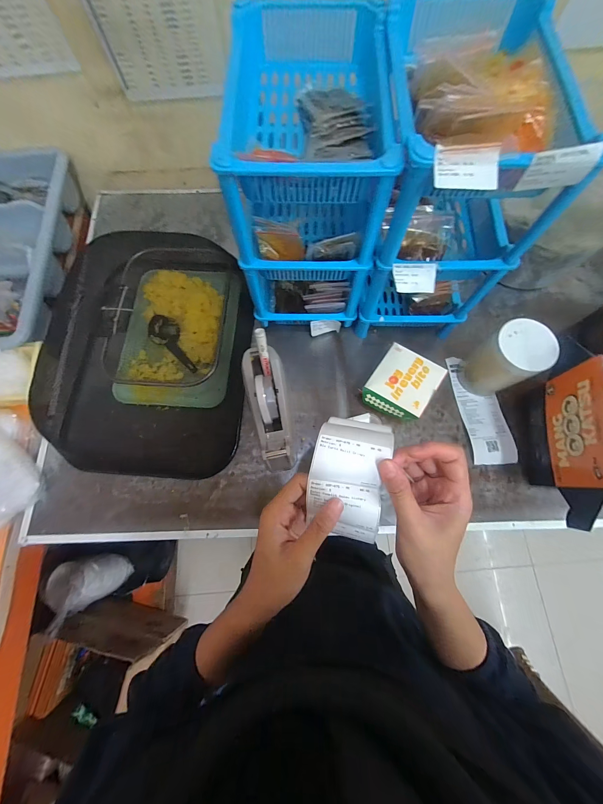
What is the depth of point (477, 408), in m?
0.536
